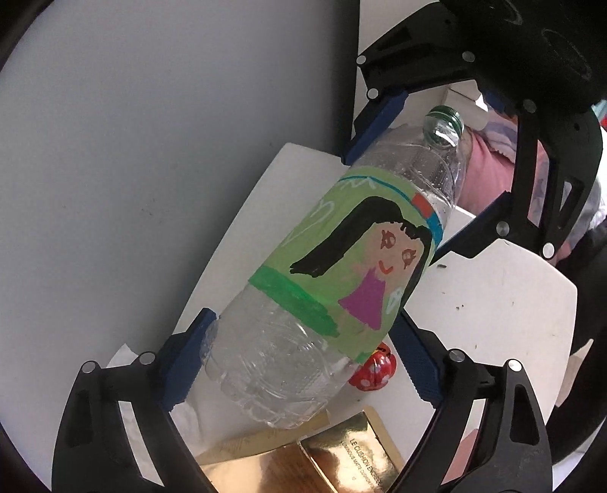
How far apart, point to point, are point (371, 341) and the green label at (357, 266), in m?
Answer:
about 0.027 m
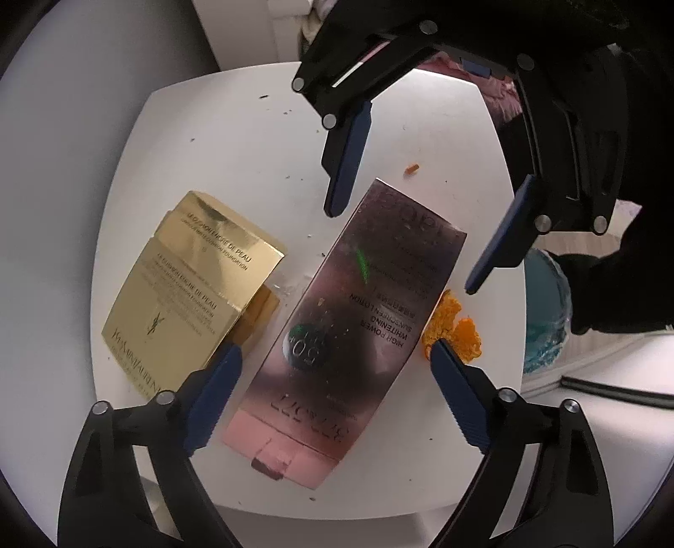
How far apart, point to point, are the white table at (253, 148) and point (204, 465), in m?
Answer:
about 0.219 m
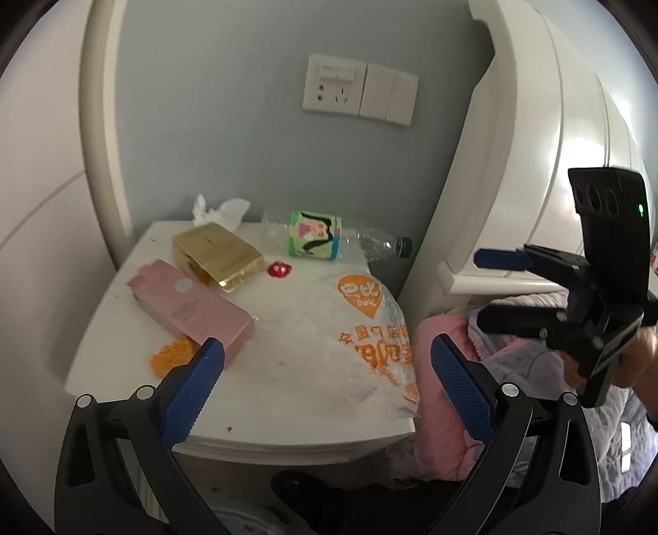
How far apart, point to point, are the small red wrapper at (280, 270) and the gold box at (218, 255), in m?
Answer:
about 0.080 m
